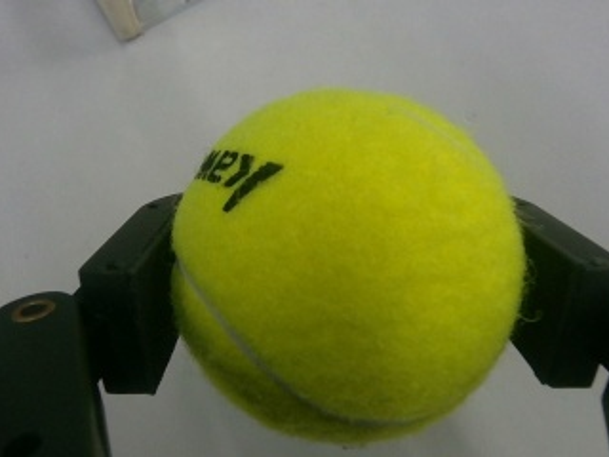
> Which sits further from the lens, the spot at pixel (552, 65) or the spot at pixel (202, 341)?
The spot at pixel (552, 65).
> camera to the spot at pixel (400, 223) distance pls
About 0.061 metres.
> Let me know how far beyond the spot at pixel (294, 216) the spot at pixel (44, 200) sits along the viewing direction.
About 0.106 metres.
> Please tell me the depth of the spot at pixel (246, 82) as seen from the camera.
About 0.179 metres.
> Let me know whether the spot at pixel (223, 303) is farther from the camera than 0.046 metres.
Yes.
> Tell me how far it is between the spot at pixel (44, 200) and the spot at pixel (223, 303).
About 0.141 metres.
